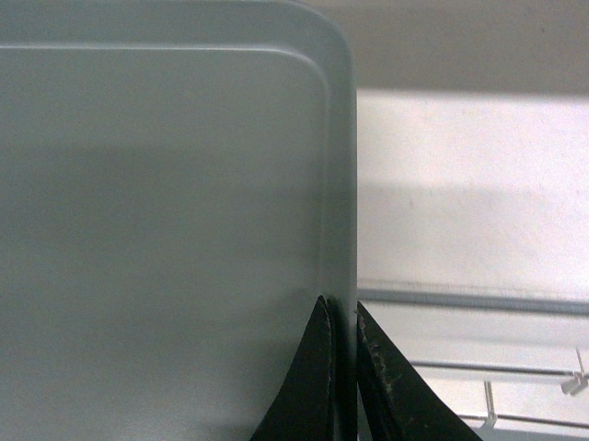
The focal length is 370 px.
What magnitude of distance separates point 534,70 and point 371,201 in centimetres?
18.4

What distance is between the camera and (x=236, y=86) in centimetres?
14.1

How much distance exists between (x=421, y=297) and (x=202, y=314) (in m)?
0.13

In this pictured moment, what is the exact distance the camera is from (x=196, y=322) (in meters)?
0.10

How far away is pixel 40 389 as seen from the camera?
9.8cm

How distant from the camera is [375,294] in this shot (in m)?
0.20

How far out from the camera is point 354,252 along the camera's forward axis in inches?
3.81

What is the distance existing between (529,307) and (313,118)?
0.514ft

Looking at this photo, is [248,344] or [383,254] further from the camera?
[383,254]

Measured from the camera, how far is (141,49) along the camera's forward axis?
5.83 inches

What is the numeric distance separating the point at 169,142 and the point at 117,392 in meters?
0.08

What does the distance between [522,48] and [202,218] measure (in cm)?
31.4

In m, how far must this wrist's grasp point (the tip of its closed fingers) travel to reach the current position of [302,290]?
0.01

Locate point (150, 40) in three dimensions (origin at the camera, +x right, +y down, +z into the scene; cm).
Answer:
(-6.0, -7.5, 14.7)

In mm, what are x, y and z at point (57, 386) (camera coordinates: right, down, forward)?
(-65, 43, 98)

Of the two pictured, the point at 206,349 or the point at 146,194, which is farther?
the point at 146,194

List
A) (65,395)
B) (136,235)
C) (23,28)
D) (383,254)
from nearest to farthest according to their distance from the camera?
(65,395), (136,235), (23,28), (383,254)

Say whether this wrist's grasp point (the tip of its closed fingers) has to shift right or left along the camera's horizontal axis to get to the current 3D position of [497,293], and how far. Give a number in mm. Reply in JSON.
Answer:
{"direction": "right", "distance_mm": 98}

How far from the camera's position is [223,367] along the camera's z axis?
3.91 inches

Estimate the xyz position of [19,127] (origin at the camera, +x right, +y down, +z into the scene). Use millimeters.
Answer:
(-105, -38, 137)

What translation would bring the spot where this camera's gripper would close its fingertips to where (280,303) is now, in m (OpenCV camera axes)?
(-0.015, -0.001, 0.005)

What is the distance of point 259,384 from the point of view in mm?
96

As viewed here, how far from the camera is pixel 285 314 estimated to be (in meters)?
0.10

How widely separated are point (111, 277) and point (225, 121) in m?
0.07

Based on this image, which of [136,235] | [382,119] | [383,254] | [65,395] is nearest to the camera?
[65,395]

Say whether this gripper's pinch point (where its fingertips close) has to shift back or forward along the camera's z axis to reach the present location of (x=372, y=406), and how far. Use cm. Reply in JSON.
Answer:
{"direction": "back", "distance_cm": 2.3}

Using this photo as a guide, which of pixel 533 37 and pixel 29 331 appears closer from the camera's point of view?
pixel 29 331
